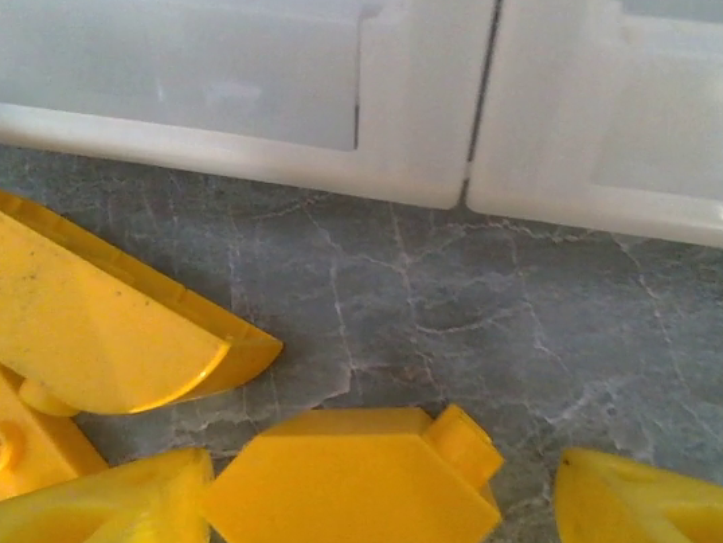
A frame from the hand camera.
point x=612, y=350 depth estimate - 9.8 centimetres.
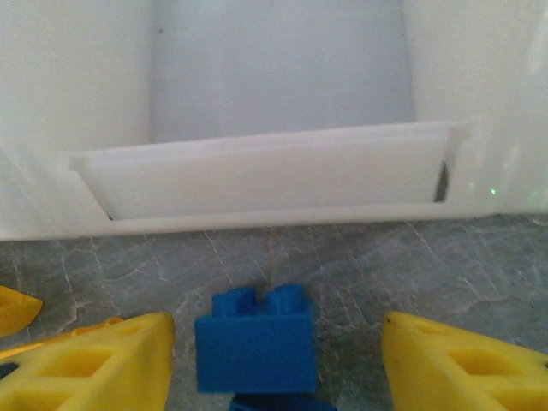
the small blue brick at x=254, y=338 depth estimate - 8.7 centimetres.
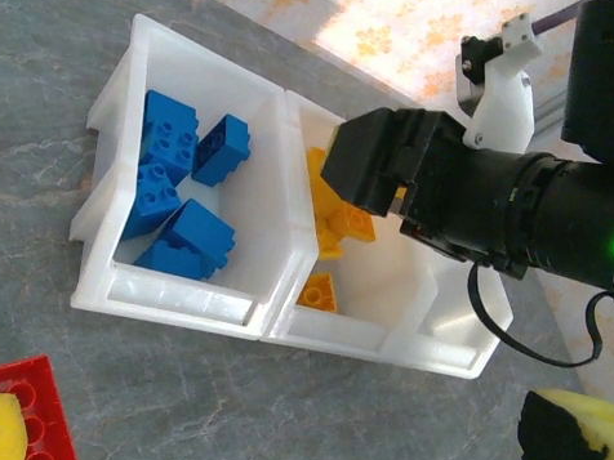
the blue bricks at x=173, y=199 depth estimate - 30.8 centimetres.
